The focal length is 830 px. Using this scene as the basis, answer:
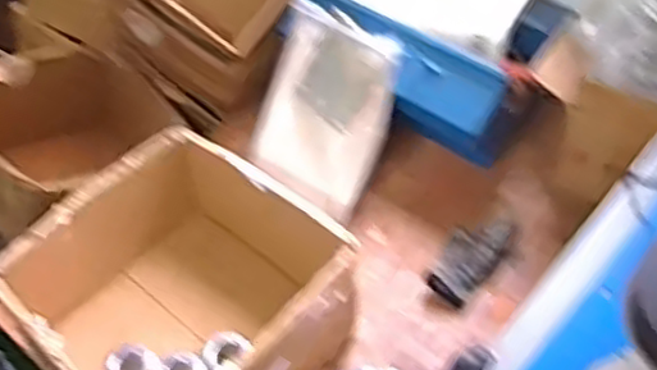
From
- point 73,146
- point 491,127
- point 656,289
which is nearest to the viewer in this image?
point 656,289

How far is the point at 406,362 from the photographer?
1.065m

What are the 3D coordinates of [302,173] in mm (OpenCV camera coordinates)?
(-37, -15, 1197)

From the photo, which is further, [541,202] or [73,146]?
[73,146]

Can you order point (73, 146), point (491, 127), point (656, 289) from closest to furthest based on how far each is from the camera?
point (656, 289) < point (491, 127) < point (73, 146)

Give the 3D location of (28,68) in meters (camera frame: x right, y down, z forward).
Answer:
(-0.513, -0.198, 1.415)

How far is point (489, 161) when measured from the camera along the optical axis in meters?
1.212

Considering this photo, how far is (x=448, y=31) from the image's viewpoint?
114.9 centimetres

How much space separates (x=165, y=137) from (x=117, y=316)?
256 millimetres

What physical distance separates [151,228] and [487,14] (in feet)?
1.750

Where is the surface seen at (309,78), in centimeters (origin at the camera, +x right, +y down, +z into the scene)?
(-2.8, -14.8, 117.5)

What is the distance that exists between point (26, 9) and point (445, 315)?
1.180m

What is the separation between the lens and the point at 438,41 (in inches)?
42.80

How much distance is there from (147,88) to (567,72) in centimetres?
72.7

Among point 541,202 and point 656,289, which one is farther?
point 541,202

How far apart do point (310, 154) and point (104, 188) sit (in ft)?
1.001

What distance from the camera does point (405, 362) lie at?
3.495ft

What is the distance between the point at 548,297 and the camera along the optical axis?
860 mm

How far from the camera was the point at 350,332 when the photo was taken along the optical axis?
1052 mm

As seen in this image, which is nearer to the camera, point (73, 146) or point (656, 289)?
point (656, 289)

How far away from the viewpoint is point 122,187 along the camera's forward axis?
3.428 feet

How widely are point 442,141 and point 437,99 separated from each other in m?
0.108

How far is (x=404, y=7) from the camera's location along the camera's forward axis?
3.968 feet
